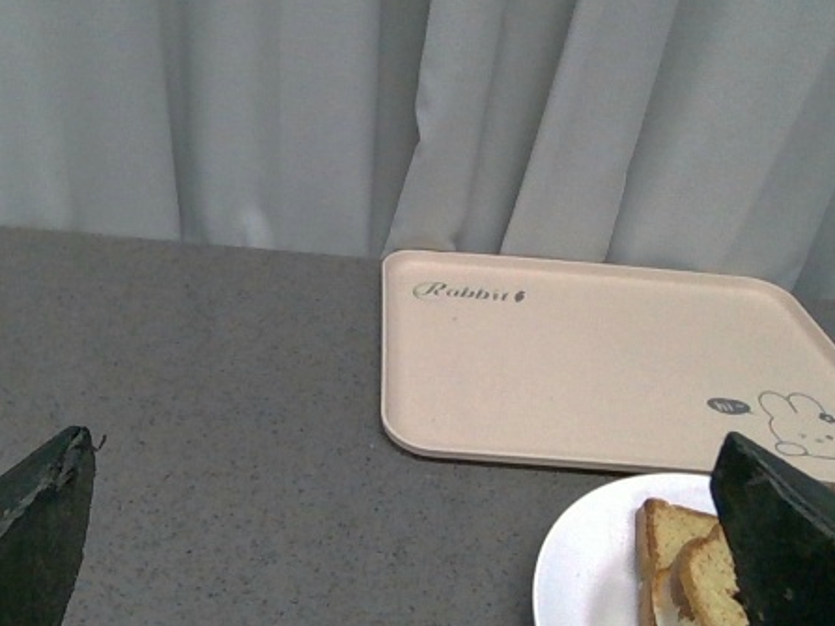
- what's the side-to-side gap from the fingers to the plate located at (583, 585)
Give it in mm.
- Right: 125mm
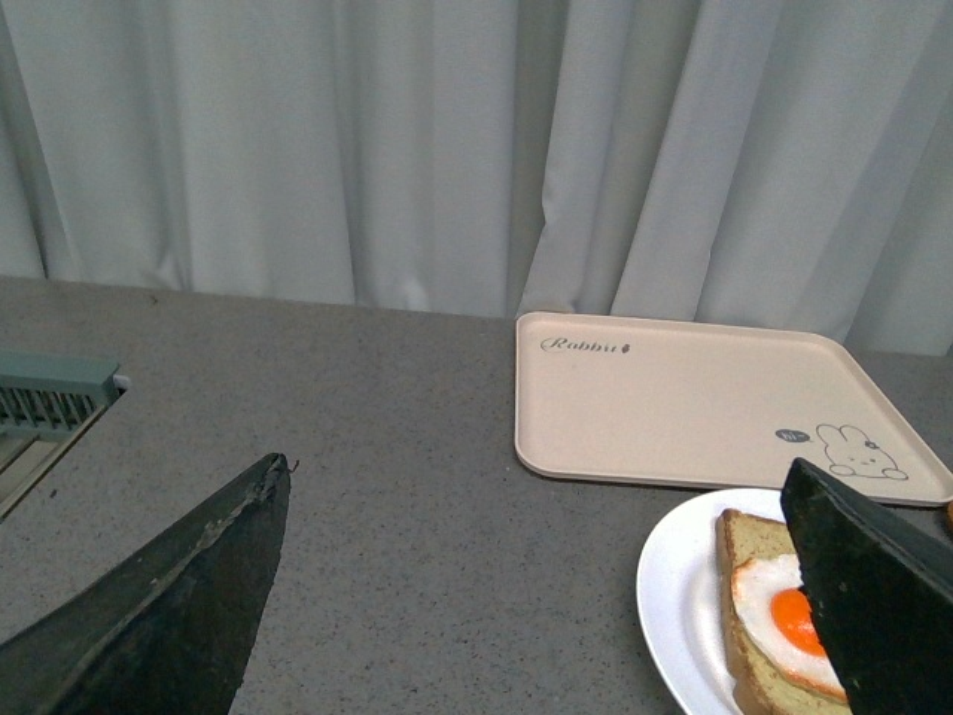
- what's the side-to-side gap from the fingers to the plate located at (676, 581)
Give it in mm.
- Right: 123mm
